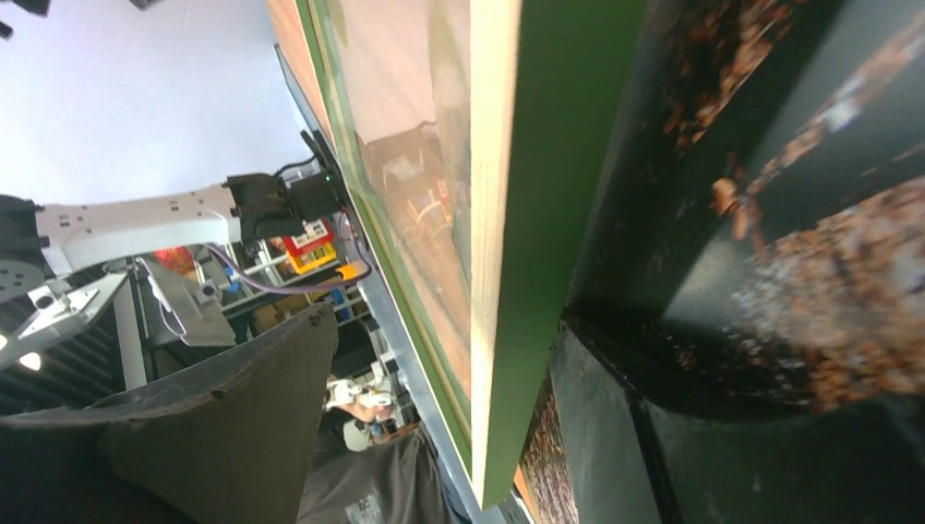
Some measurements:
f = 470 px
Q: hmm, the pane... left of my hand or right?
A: left
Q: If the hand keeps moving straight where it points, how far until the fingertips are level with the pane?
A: 0.154 m
